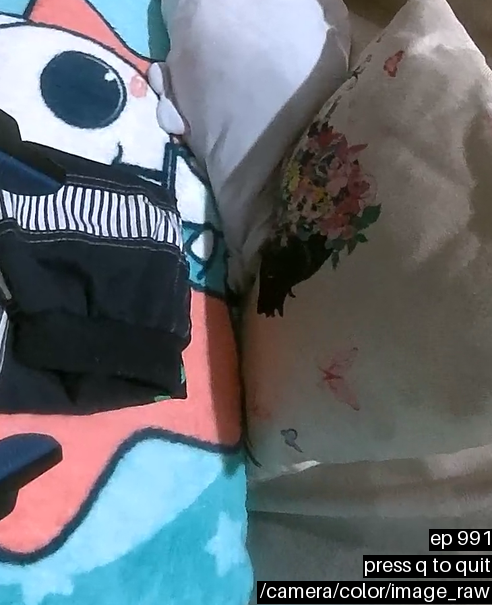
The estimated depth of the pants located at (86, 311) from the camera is 22.6 cm.
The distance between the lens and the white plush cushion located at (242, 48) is 34.5 cm.
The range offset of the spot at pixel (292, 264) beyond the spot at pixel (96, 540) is 8.3 cm.
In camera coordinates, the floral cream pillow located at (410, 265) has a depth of 23.2 cm.
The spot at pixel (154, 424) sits 29.1 cm from the camera.
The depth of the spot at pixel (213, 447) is 32.9 cm.
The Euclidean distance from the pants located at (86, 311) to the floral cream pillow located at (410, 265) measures 19.2 cm.
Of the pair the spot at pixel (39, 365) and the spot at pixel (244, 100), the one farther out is the spot at pixel (244, 100).
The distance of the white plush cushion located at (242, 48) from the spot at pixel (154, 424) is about 34.5 cm.
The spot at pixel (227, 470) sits 33.6 cm from the camera.
